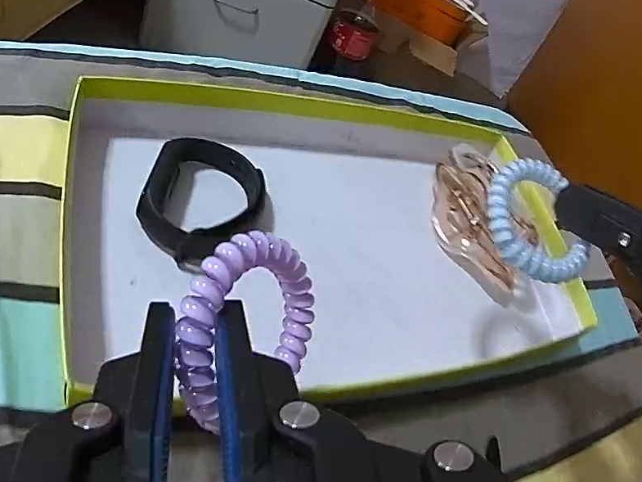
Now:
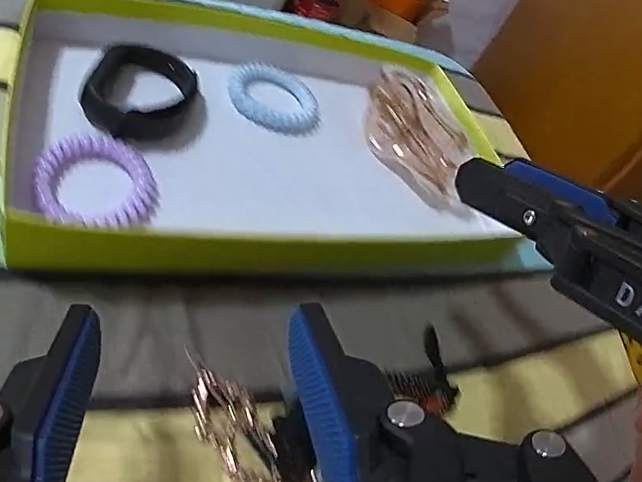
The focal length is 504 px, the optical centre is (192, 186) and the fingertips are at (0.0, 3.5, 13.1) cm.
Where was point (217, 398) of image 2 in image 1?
out of view
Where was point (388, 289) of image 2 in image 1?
[456, 405]
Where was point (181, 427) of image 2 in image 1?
out of view
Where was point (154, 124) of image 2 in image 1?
[219, 240]
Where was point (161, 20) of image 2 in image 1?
[220, 106]
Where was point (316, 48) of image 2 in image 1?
[380, 127]
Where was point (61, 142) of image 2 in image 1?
[121, 262]
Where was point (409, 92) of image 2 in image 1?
[478, 180]
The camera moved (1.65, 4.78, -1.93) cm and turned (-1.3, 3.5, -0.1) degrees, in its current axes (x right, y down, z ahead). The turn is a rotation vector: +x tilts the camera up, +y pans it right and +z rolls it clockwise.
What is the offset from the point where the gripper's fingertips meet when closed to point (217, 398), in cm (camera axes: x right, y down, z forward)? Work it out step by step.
In image 1: out of view, so can't triangulate
Estimated depth ≈ 17.4 cm
Right of the camera ≈ 0.9 cm
Down from the camera ≈ 7.8 cm
From the fingertips = (right, down, depth) - fingertips = (0.9, 7.8, 17.4) - (0.0, 3.5, 13.1) = (0.9, 4.3, 4.3) cm
Between the fingers? no
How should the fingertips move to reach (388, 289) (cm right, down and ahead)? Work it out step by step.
In image 1: (456, 405)
Lens distortion: too large to triangulate
Estimated depth ≈ 23.0 cm
Right of the camera ≈ 9.6 cm
Down from the camera ≈ 5.0 cm
From the fingertips = (right, down, depth) - fingertips = (9.6, 5.0, 23.0) - (0.0, 3.5, 13.1) = (9.6, 1.5, 9.9) cm
Between the fingers? no
